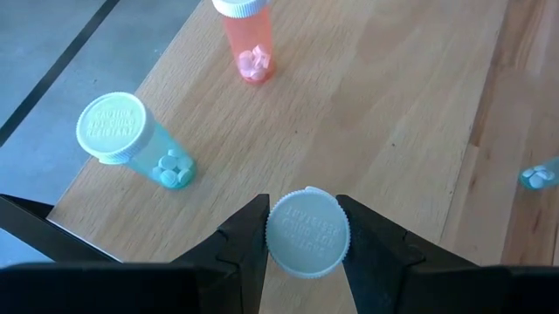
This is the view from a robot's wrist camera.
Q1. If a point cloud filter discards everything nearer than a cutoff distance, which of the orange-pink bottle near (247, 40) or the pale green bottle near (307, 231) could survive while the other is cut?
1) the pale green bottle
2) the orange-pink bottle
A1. 2

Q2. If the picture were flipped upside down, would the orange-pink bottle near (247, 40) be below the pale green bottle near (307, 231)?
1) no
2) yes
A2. 2

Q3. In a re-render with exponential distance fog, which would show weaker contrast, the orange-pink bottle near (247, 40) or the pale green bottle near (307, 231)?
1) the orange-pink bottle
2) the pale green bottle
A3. 1

